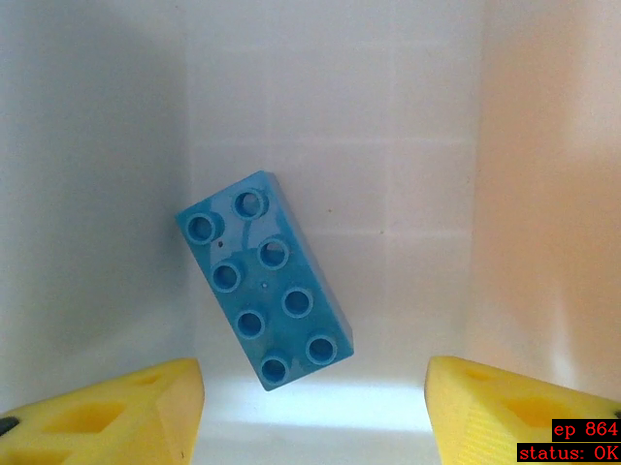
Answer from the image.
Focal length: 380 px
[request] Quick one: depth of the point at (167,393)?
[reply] 7.4 cm.
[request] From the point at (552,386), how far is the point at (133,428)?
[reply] 7.6 cm.
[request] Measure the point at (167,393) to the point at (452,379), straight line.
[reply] 5.7 cm.
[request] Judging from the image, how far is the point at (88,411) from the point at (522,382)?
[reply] 8.3 cm.
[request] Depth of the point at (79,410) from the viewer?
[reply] 6.9 cm.
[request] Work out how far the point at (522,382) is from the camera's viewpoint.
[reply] 7.4 cm.
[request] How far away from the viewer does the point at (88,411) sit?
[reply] 7.0 cm.
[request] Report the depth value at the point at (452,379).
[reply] 7.8 cm.
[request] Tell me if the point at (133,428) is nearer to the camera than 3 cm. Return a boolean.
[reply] False
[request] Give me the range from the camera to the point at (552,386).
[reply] 7.2 cm.
